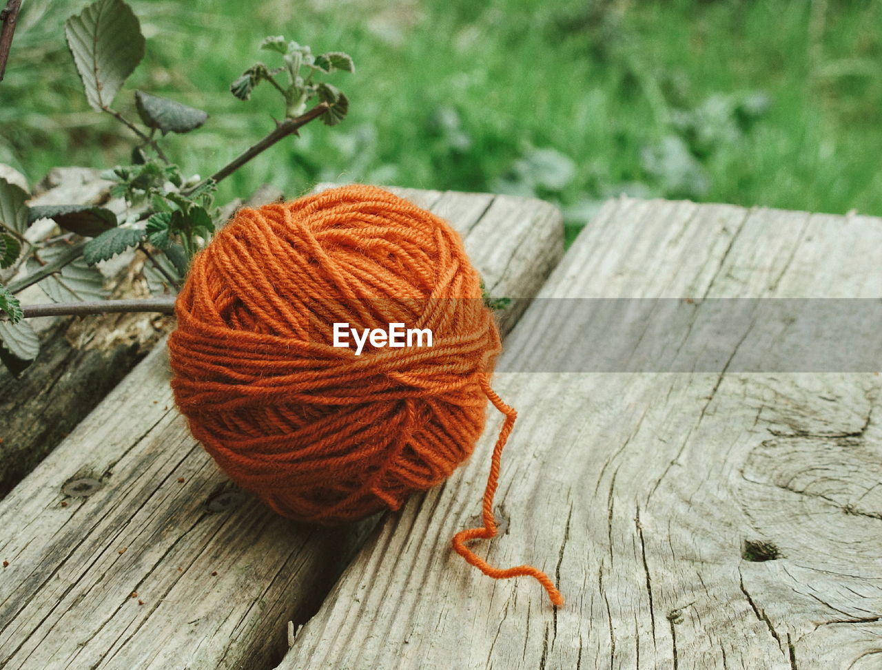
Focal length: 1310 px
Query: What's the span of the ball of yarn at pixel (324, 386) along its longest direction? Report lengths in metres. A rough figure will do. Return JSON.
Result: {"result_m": 0.13}
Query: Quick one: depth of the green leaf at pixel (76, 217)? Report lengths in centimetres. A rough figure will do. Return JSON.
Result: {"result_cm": 41}
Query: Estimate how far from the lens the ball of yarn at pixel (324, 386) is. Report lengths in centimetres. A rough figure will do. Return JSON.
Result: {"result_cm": 34}
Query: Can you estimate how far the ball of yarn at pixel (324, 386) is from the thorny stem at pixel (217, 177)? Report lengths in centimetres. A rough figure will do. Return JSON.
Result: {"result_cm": 11}
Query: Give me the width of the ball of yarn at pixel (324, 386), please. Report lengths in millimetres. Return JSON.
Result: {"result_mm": 84}
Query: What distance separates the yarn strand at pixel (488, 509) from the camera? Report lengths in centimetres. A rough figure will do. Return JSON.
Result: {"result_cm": 36}
